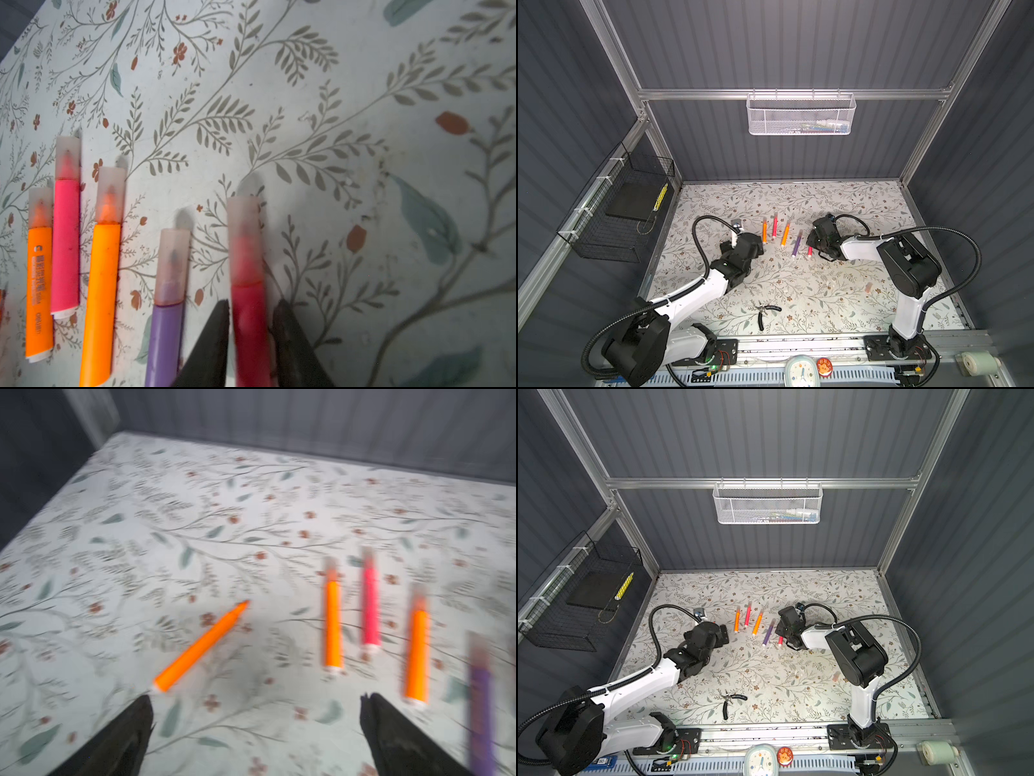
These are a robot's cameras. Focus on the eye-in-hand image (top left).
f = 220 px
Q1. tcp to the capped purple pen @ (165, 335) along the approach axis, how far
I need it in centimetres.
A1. 0.7 centimetres

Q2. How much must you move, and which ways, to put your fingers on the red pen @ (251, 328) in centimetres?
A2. Right 0.0 centimetres, down 0.1 centimetres and back 0.6 centimetres

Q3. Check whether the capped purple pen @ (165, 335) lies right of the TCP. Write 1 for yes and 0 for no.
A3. 0

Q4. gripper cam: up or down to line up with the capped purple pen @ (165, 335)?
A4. Down

